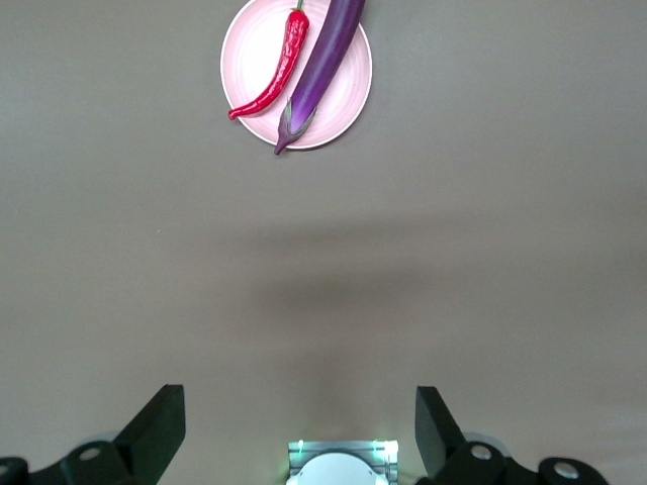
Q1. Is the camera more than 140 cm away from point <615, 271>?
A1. No.

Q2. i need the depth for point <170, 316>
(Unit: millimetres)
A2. Somewhere near 624 mm.

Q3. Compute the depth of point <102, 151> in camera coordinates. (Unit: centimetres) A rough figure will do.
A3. 56 cm or so.

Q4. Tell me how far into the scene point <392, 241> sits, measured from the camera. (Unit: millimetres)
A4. I'd estimate 577 mm.

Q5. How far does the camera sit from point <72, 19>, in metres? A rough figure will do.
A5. Depth: 0.52 m.

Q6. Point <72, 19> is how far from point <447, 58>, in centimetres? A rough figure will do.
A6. Estimated: 50 cm.

